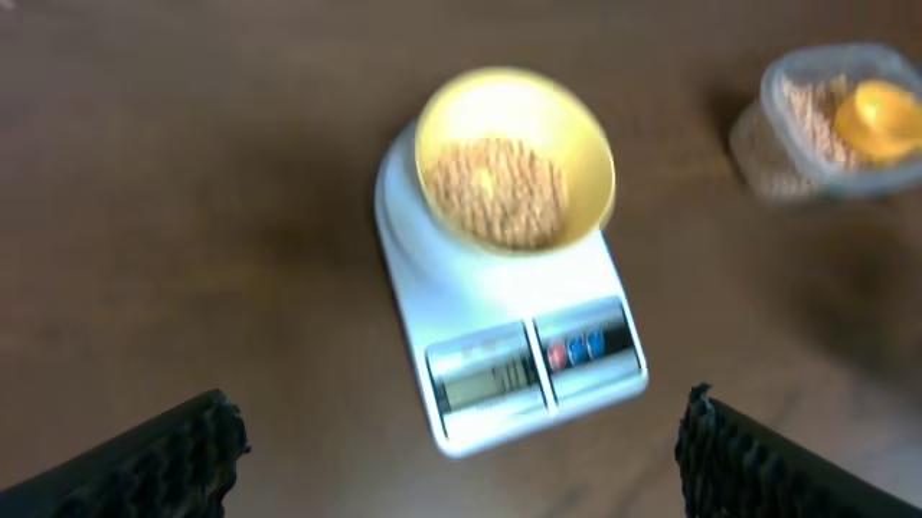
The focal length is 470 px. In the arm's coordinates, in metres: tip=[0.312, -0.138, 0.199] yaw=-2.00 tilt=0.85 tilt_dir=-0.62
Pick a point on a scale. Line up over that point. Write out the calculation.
Scale: pixel (526, 353)
Going straight down, the gripper lands at: (388, 436)
Offset right in the picture ≈ 0.081 m
Offset up in the picture ≈ 0.050 m
Picture right, in the arm's axes = (cos(yaw), sin(yaw)) = (cos(-2.00), sin(-2.00)) = (-0.416, -0.909)
Picture up, in the arm's axes = (-sin(yaw), cos(yaw)) = (0.909, -0.416)
Move = offset right × picture right + offset up × picture up = 0.081 × (-0.416, -0.909) + 0.050 × (0.909, -0.416) = (0.012, -0.094) m
Goal = tip + move = (0.312, -0.138) + (0.012, -0.094) = (0.324, -0.232) m
Length of the move = √(0.012² + (-0.094)²) = 0.095 m
Lined up already (within 0.02 m)? 0.095 ≥ 0.02, so no
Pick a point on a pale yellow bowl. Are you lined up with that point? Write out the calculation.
Pale yellow bowl: pixel (507, 102)
Going straight down, the gripper lands at: (388, 436)
Offset right in the picture ≈ 0.056 m
Offset up in the picture ≈ 0.197 m
Picture right, in the arm's axes = (cos(yaw), sin(yaw)) = (cos(-2.00), sin(-2.00)) = (-0.416, -0.909)
Picture up, in the arm's axes = (-sin(yaw), cos(yaw)) = (0.909, -0.416)
Move = offset right × picture right + offset up × picture up = 0.056 × (-0.416, -0.909) + 0.197 × (0.909, -0.416) = (0.156, -0.133) m
Goal = tip + move = (0.312, -0.138) + (0.156, -0.133) = (0.468, -0.271) m
Length of the move = √(0.156² + (-0.133)²) = 0.205 m
Lined up (within 0.02 m)? 0.205 ≥ 0.02, so no
